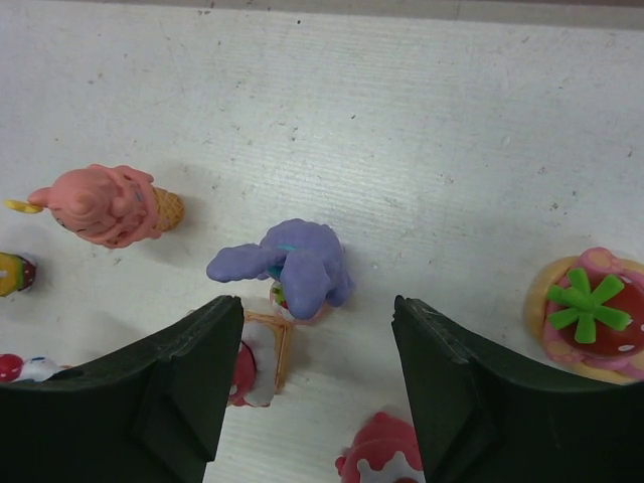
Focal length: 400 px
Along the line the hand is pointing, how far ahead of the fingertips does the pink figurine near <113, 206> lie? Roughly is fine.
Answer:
3 centimetres.
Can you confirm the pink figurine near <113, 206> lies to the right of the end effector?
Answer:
Nope.
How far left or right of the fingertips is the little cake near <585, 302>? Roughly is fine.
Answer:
Right by 9 centimetres.
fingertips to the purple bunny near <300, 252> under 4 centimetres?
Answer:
Yep.
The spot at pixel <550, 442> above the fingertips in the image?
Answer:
Nope.
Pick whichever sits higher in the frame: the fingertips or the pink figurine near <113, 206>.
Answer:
The pink figurine near <113, 206>.
